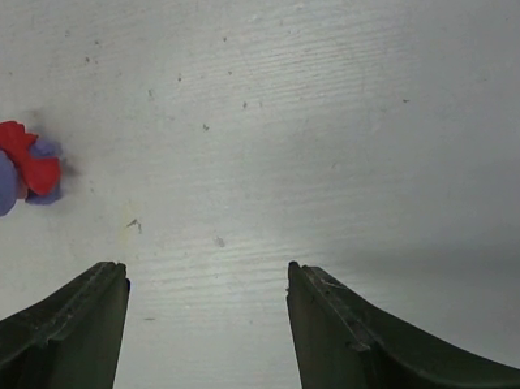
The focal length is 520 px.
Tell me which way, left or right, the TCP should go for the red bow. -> Left
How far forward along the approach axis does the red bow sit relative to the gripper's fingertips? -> 82 mm
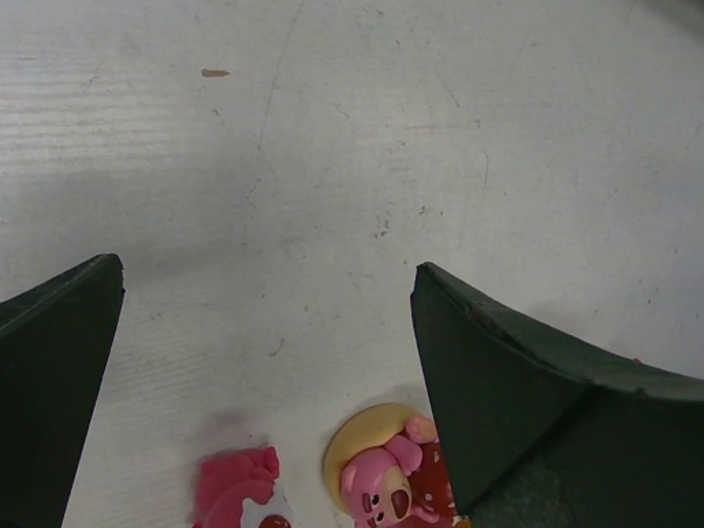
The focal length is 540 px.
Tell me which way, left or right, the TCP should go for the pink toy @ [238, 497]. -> Left
